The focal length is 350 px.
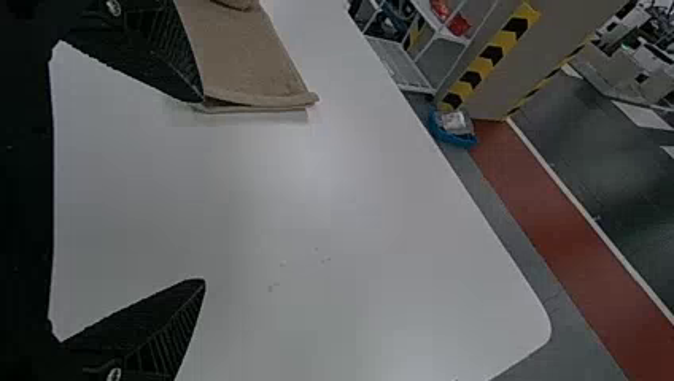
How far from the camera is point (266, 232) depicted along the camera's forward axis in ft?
1.044

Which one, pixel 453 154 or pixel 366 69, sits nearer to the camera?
pixel 366 69

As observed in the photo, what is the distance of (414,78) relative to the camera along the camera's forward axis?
2411mm

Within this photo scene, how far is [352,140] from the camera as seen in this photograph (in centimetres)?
45.5

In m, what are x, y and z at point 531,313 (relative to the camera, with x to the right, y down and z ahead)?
(0.226, 0.149, 0.408)

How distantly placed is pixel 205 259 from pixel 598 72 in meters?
7.023

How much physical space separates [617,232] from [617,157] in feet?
5.152

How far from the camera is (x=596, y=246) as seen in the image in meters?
2.308

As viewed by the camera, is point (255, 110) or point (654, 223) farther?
point (654, 223)

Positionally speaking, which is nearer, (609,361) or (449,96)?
(609,361)

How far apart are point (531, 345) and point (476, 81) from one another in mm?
2205

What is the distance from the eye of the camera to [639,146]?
438.5cm

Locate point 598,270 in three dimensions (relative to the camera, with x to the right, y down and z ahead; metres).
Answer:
(1.599, 0.510, 2.132)

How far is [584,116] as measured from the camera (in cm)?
411.0

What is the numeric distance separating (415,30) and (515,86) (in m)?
0.843

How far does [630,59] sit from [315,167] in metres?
7.025

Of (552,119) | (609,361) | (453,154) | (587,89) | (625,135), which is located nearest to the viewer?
(609,361)

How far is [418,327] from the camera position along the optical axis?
0.329 meters

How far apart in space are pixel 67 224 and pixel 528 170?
2.798 metres

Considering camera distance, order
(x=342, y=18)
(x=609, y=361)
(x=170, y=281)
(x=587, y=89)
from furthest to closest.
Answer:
(x=587, y=89) → (x=609, y=361) → (x=342, y=18) → (x=170, y=281)

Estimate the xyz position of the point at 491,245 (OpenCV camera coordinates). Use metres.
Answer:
(0.197, 0.074, 0.453)

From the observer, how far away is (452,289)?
0.377 metres

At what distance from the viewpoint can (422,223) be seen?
0.420 m
